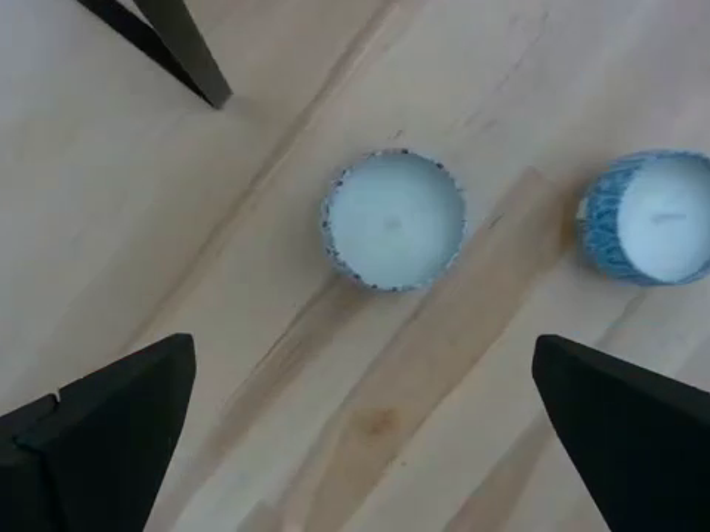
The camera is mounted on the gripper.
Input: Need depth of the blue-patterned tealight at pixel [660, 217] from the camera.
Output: around 0.219 m
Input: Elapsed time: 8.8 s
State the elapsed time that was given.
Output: The elapsed time is 8.8 s.
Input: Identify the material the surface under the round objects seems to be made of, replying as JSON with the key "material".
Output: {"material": "wood"}
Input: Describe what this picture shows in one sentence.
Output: Two round candles with pale wax, one in a blue-patterned holder and one with a speckled rim, sit on a light wooden surface between two dark gripper fingers, with a dark angular object at the top left.
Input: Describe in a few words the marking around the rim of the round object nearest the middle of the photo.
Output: Small dark speckles
